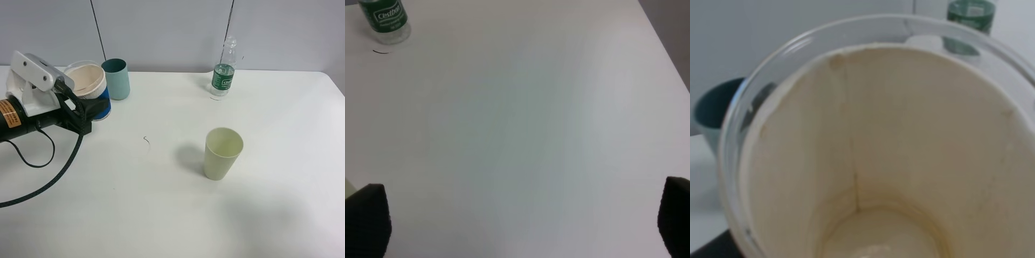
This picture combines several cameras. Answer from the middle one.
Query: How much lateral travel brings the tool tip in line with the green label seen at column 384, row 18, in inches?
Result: Left by 6.9 in
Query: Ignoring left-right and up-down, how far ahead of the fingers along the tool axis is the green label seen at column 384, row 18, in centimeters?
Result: About 38.4 cm
